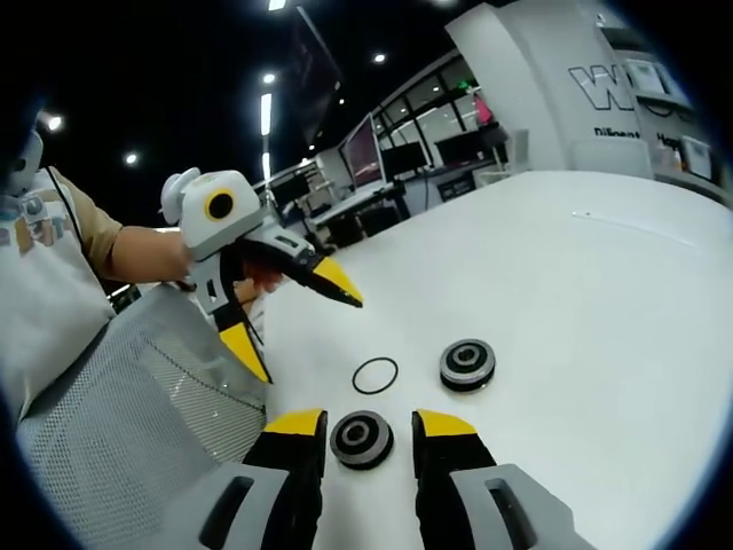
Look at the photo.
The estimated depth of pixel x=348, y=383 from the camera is 0.21 m.
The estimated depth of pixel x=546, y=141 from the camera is 1.30 m.
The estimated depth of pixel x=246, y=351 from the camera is 0.15 m.
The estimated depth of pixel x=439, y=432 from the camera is 0.08 m.
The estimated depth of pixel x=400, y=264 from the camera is 0.42 m.
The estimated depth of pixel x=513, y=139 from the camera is 1.40 m.
